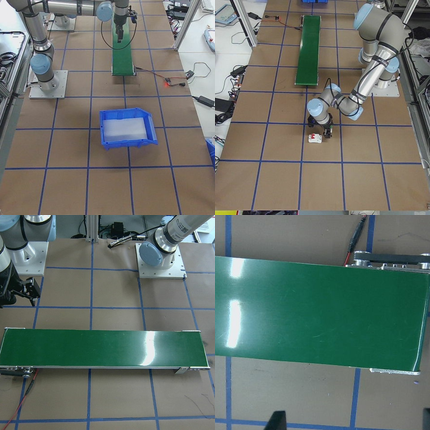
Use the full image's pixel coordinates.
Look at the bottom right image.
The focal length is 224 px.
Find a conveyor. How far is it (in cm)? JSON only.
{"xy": [300, 317], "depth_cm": 34.4}
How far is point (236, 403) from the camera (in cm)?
43.8
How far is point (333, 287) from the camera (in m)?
0.33
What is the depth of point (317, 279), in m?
0.33
